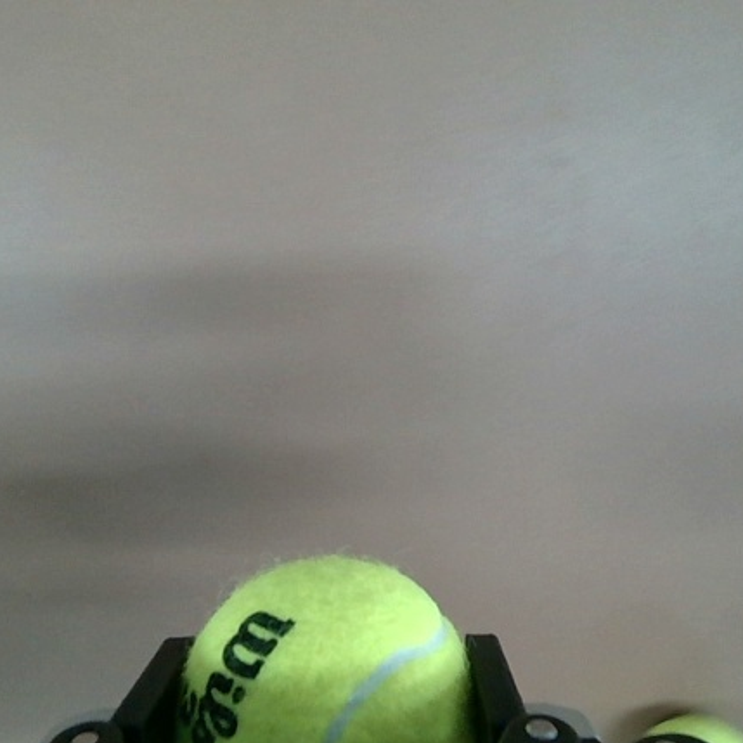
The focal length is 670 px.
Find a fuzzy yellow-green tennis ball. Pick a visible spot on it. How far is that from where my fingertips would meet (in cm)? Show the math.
Where the fingertips would meet: pixel (330, 662), depth ≈ 16.4 cm
Fuzzy yellow-green tennis ball: pixel (323, 714), depth ≈ 11.5 cm
Ahead = object depth - fingertip depth = 11.5 - 16.4 = -4.9 cm
Right of the fingertips ≈ 0.2 cm
Down from the fingertips ≈ -0.9 cm
Straight-line distance = √(ahead² + right² + down²) = √((-4.9)² + 0.2² + (-0.9)²) = 5.0 cm
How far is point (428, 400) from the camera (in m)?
0.351
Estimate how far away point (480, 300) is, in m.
0.336
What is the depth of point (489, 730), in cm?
11.8
